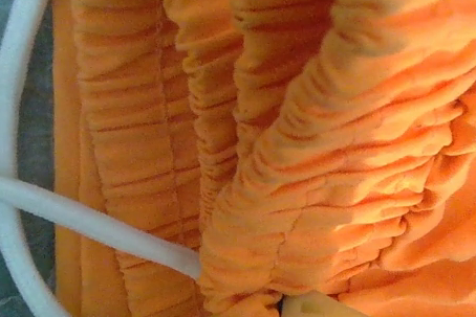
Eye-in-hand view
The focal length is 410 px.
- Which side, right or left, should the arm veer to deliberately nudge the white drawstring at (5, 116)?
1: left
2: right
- 1: left
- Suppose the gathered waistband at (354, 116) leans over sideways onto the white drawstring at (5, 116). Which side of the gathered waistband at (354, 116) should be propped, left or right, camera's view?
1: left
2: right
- 1: left
